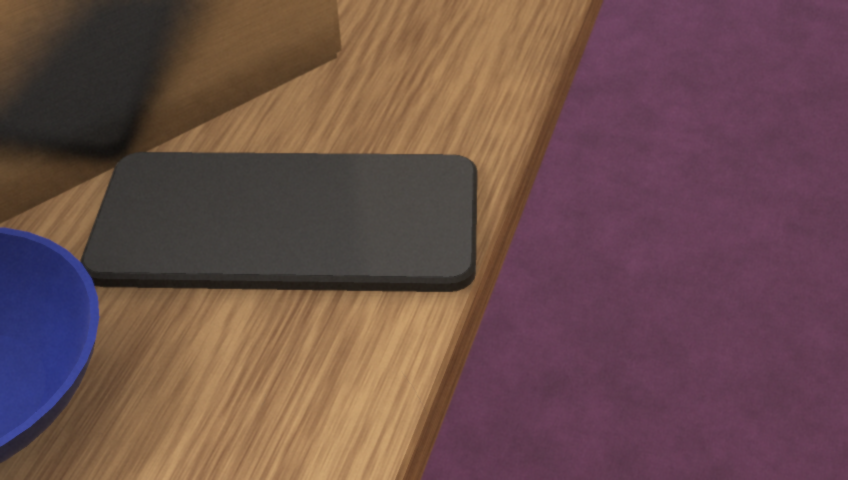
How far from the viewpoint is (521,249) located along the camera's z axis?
1.541 metres

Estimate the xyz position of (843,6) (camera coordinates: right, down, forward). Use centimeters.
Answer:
(74.8, -41.7, 194.8)

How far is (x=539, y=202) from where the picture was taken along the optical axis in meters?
1.609

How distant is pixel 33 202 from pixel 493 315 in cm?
102.6

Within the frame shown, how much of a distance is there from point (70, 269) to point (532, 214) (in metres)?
1.227

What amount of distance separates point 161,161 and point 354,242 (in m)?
0.102

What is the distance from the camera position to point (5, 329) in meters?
0.416

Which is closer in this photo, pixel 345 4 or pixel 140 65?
pixel 140 65

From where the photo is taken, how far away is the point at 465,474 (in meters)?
1.283

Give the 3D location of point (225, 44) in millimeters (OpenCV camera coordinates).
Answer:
(-90, -88, 493)

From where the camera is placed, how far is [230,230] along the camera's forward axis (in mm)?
447

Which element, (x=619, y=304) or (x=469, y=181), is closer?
(x=469, y=181)

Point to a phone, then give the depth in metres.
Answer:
(287, 222), 0.449 metres

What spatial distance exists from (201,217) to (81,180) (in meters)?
0.067

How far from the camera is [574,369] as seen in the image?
1388mm

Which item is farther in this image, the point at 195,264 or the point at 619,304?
the point at 619,304

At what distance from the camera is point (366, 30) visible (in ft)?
1.838

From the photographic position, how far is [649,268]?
1.508m
